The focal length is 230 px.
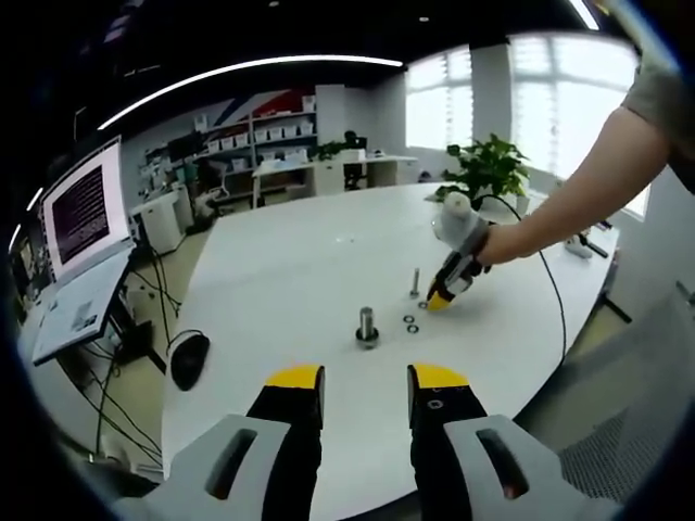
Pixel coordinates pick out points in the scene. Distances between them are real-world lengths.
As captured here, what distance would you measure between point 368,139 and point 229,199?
12.058 ft

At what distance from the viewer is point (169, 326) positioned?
1383 mm

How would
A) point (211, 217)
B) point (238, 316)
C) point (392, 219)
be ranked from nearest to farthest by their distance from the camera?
1. point (238, 316)
2. point (392, 219)
3. point (211, 217)

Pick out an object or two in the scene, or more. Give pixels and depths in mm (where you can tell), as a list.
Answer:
- potted plant (487, 169): 792 mm
- laptop (85, 234)

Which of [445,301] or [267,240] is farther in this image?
[267,240]

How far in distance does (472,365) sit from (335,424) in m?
0.213

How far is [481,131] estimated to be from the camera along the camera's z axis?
2339mm

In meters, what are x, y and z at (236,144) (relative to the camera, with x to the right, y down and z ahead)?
(-2.852, -2.695, 4.091)

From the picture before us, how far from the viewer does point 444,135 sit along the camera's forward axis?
3081 millimetres

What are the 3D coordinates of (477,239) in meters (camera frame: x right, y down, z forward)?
(0.165, -0.036, 0.303)

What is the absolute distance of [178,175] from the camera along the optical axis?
2.627m

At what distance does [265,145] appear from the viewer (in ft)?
14.321

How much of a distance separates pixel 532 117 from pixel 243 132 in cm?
544.2

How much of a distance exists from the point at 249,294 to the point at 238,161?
518.1 cm

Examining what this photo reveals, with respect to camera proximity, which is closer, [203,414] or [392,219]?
[203,414]

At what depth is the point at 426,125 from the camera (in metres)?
3.406

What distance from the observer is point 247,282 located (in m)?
0.498

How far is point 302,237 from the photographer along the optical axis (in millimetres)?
708
